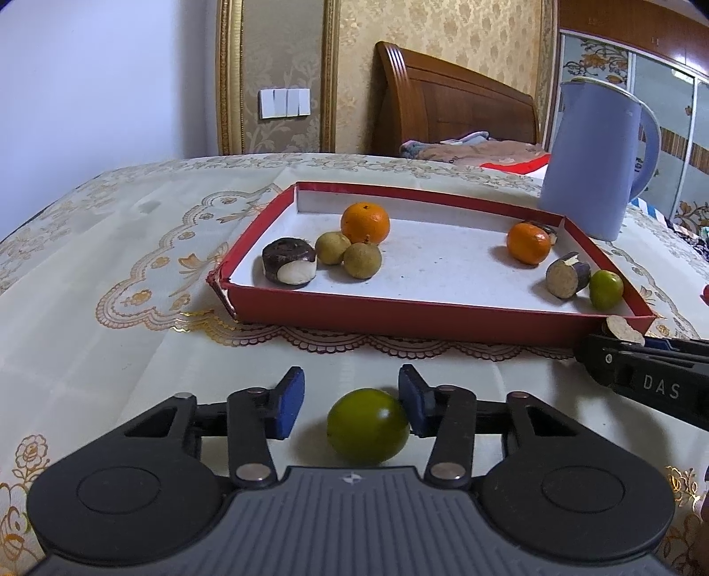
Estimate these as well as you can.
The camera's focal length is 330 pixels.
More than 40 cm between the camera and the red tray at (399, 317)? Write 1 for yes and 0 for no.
0

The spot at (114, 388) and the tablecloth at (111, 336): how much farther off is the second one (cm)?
3.4 cm

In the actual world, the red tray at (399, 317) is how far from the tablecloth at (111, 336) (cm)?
19.2 cm

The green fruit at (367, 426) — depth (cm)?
11.5 cm

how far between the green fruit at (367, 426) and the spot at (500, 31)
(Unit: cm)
236.3 cm

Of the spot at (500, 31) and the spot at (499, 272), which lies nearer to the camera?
the spot at (499, 272)

